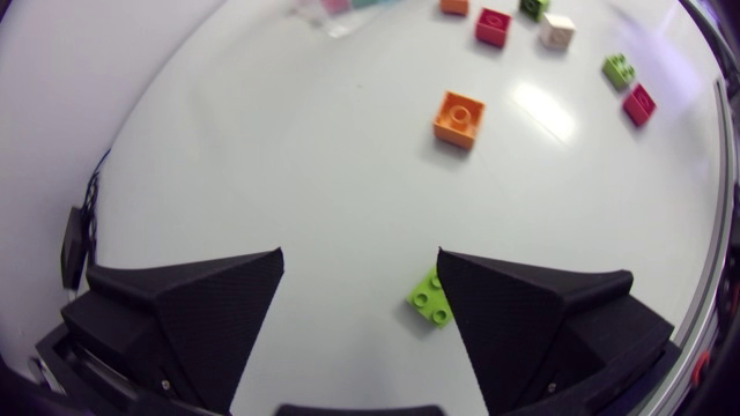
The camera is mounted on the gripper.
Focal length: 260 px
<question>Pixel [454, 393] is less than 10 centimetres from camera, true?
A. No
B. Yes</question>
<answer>A.</answer>
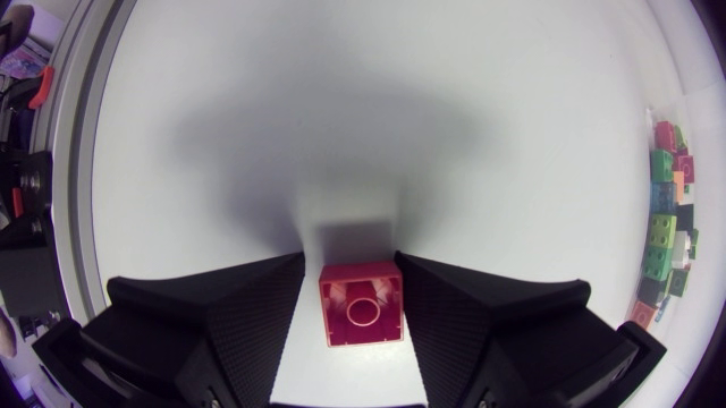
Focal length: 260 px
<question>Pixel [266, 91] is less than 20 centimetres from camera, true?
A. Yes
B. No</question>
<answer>A.</answer>
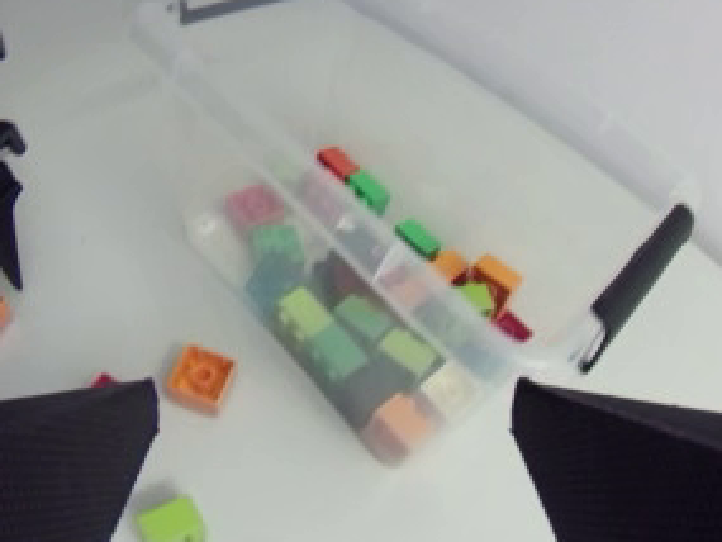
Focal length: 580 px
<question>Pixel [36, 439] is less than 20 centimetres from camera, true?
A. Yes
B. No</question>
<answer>A.</answer>
